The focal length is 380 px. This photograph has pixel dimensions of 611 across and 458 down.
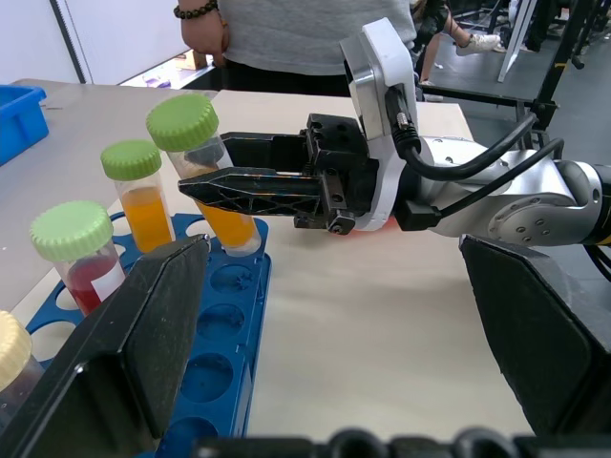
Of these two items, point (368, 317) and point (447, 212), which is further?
point (368, 317)

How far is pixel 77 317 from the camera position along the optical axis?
223mm

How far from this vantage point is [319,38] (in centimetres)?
71.5

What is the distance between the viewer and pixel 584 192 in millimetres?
235

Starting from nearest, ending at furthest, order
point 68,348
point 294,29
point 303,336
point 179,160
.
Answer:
point 68,348 < point 179,160 < point 303,336 < point 294,29

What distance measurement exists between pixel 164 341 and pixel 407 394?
0.651 ft

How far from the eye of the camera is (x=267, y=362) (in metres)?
0.250

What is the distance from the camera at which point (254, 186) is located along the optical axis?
0.659 ft

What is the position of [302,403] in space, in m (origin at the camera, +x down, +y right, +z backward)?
(0.105, 0.000, -0.227)

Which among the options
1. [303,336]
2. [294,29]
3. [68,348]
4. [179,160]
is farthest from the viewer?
[294,29]

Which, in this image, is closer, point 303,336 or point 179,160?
point 179,160

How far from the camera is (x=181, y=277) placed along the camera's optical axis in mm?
81

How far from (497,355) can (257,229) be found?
0.202 m

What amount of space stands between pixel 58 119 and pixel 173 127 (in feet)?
1.698

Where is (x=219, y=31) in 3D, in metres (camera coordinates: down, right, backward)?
(-0.412, -0.171, -0.774)

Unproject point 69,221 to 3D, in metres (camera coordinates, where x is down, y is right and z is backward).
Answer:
(-0.004, -0.109, -0.176)

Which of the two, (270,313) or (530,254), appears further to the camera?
(270,313)

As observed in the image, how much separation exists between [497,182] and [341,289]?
0.138 meters

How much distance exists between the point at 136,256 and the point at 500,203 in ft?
0.804

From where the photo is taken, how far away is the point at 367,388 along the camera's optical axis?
23.3 cm

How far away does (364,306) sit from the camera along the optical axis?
283 millimetres

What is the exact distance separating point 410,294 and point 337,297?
5.6cm

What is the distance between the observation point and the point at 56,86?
2.336ft
